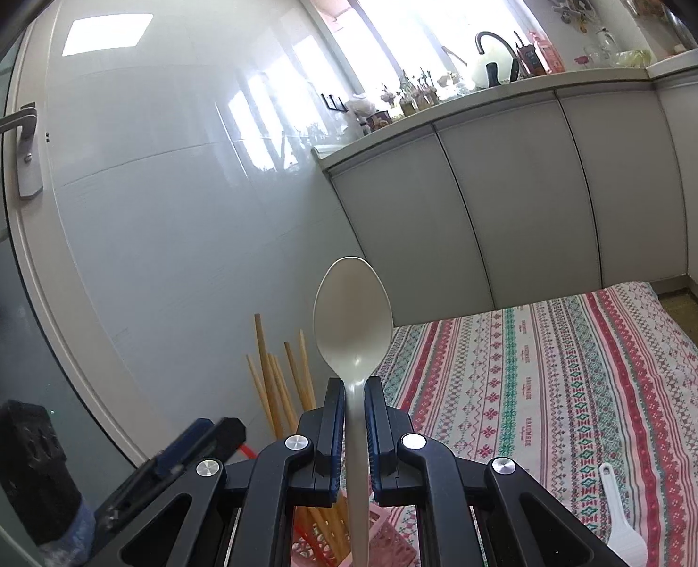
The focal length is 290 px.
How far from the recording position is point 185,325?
0.485 meters

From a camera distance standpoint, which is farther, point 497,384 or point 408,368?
point 408,368

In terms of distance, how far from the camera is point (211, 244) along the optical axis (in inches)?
22.50

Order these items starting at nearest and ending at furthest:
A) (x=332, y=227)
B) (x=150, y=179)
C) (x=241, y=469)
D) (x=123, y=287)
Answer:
(x=241, y=469), (x=123, y=287), (x=150, y=179), (x=332, y=227)

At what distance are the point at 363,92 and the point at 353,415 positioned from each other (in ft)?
5.676

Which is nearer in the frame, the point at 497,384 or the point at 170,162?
the point at 497,384

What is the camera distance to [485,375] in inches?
14.54

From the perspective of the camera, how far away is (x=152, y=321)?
1.410 feet

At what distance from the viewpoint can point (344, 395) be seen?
0.108 metres

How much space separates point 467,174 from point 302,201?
0.501m

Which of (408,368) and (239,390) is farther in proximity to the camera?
(239,390)

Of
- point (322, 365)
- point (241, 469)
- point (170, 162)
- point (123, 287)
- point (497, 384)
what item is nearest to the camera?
point (241, 469)

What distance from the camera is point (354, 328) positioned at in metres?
0.139

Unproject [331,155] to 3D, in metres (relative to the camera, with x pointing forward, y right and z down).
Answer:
(0.922, -0.060, -0.437)

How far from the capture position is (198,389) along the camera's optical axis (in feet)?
1.547

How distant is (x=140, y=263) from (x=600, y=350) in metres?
0.753

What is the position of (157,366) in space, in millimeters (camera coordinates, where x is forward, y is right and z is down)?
(417, -340, 138)

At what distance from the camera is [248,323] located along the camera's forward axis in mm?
607

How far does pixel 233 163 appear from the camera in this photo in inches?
25.73

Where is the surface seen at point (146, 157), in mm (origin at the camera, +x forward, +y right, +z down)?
(459, -421, -276)

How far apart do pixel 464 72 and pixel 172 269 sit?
1.491 metres

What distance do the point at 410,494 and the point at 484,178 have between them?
0.878m

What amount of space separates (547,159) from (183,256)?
952mm
